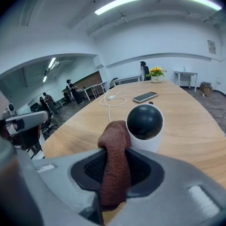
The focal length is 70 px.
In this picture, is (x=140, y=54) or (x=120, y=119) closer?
(x=120, y=119)

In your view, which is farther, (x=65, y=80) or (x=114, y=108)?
(x=65, y=80)

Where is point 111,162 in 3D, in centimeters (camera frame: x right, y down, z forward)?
(-0.2, 6.4, 7.4)

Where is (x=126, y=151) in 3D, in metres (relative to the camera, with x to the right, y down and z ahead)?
(0.017, 0.050, 0.079)

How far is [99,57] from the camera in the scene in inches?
98.21

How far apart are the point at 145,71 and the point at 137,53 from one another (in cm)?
101.7

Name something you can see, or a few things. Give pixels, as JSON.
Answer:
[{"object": "brown cloth", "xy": [114, 140]}]

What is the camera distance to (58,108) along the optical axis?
17.320 feet

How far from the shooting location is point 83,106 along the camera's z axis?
3.336 m

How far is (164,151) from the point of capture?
0.375 ft

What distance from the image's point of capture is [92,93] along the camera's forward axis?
4270mm

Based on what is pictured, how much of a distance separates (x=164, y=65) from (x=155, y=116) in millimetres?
3230

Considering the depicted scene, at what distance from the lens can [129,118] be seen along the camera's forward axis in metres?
0.106

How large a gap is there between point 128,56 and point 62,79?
548.6cm

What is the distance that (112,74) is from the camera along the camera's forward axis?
3.073 metres

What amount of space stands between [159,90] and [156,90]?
2.2 cm

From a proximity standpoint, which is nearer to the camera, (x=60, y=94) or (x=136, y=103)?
(x=136, y=103)

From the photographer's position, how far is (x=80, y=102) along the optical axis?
3984 mm
